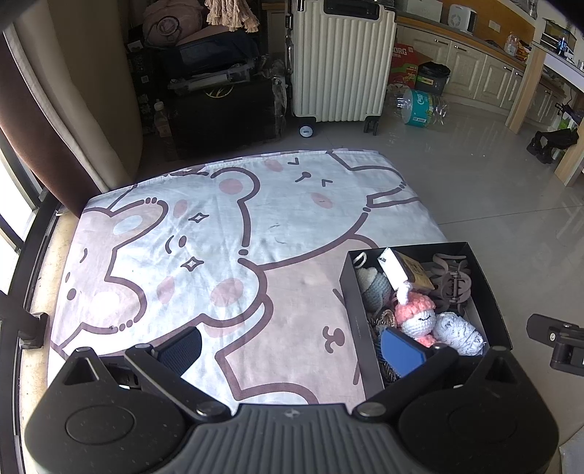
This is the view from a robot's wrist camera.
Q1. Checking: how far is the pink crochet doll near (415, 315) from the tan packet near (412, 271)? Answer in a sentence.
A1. From the pink crochet doll near (415, 315) to the tan packet near (412, 271) it is 0.056 m.

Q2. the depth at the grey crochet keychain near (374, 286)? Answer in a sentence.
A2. In camera coordinates, the grey crochet keychain near (374, 286) has a depth of 0.322 m.

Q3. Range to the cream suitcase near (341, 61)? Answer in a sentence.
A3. The camera sees the cream suitcase near (341, 61) at a depth of 0.702 m.

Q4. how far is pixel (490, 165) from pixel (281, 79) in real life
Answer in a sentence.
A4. The distance of pixel (281, 79) from pixel (490, 165) is about 0.949 m.

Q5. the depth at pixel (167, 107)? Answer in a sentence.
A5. The scene depth at pixel (167, 107) is 0.681 m.

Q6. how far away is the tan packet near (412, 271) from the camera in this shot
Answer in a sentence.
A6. The image puts the tan packet near (412, 271) at a depth of 0.315 m.

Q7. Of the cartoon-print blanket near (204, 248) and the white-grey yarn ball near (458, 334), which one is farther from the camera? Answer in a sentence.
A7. Checking the white-grey yarn ball near (458, 334) against the cartoon-print blanket near (204, 248), the farther from the camera turns out to be the cartoon-print blanket.

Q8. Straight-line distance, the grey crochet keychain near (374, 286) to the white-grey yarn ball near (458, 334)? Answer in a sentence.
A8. Between the grey crochet keychain near (374, 286) and the white-grey yarn ball near (458, 334), the distance is 0.133 m.

